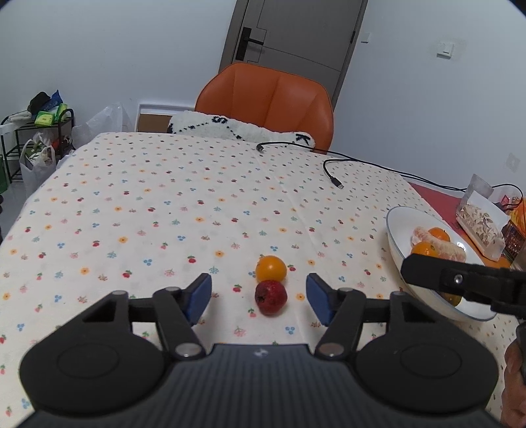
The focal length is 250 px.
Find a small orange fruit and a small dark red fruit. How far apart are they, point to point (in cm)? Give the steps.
Small orange fruit: pixel (271, 268), depth ≈ 18.8 cm
Small dark red fruit: pixel (271, 298), depth ≈ 16.8 cm
Difference in the image plane ≈ 1.8 cm
Depth difference = 18.8 - 16.8 = 2.0 cm
Distance = √(difference in the image plane² + depth difference²) = √(1.8² + 2.0²) = 2.7 cm
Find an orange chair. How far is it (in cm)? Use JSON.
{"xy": [266, 98], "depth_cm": 80.3}
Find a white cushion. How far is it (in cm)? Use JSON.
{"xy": [237, 126], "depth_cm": 73.6}
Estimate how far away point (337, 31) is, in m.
1.29
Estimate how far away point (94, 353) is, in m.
0.05
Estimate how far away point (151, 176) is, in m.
0.29
